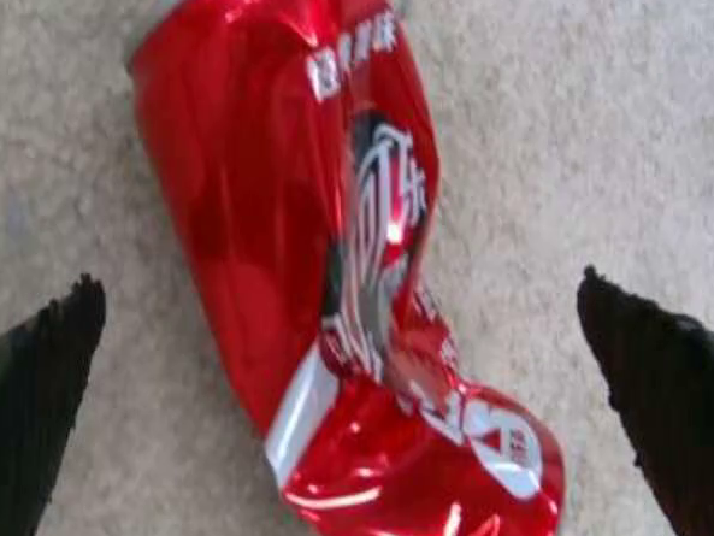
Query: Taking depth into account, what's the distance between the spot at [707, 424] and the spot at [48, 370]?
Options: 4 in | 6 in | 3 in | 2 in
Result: 4 in
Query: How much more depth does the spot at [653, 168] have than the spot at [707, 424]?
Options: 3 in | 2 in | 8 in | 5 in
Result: 8 in
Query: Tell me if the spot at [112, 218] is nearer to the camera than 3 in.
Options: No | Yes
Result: No
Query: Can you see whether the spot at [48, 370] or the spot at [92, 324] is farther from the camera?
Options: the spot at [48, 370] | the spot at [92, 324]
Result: the spot at [92, 324]
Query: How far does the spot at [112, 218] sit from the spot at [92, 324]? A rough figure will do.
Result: 1 in.
